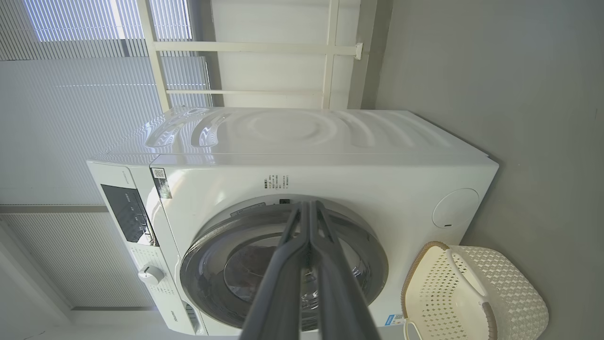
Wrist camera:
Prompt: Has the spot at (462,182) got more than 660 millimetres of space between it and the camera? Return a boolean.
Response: False

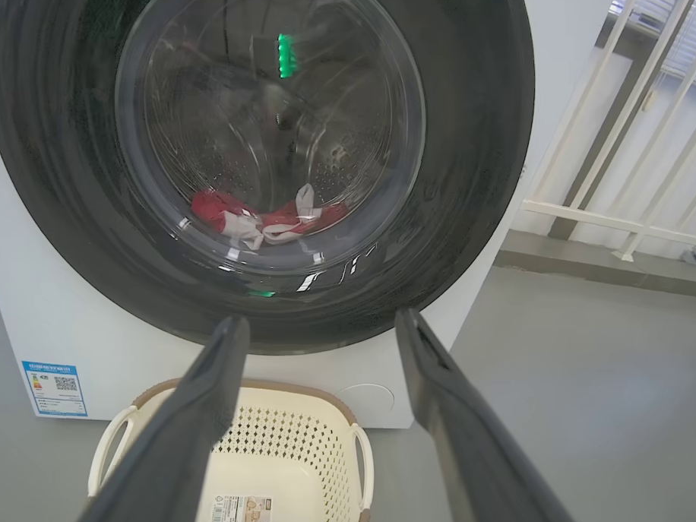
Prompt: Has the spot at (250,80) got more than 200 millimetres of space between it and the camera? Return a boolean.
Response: True

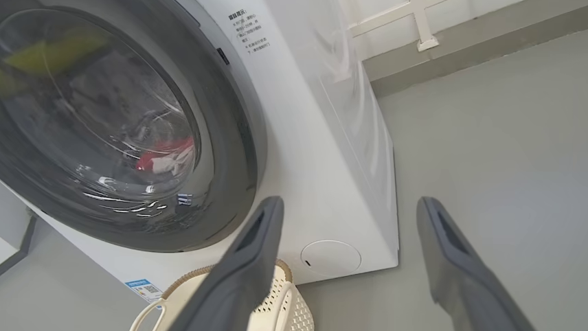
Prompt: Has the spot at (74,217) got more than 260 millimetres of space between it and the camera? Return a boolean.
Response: True

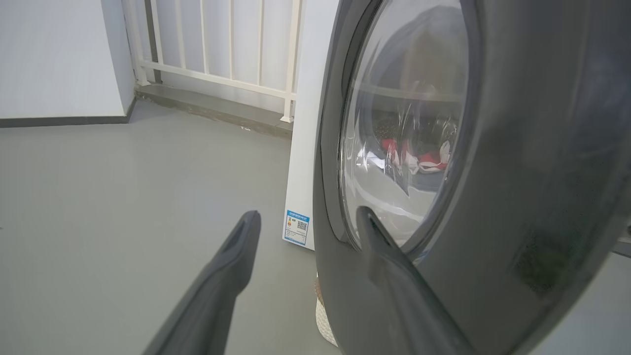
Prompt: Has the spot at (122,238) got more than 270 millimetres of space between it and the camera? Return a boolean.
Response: True

